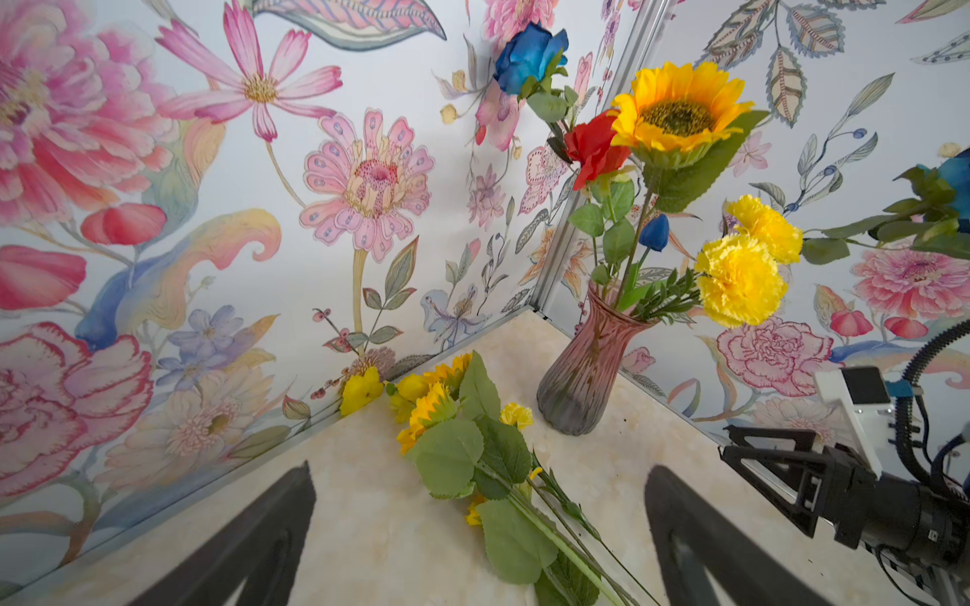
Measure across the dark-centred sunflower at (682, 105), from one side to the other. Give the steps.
Actual size ~ 7.1 cm
Edge pixels: (682, 66), (682, 167)
Size in the image = 167 - 66 = 101 px
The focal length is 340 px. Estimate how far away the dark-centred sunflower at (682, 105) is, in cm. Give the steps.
Depth = focal length * actual size / size in the image = 340 * 7.1 / 101 = 23.9 cm
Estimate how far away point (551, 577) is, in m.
0.34
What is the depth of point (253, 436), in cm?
38.5
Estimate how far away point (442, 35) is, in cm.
31.9
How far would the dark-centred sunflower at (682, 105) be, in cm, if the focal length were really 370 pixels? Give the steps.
Depth = focal length * actual size / size in the image = 370 * 7.1 / 101 = 26.0 cm
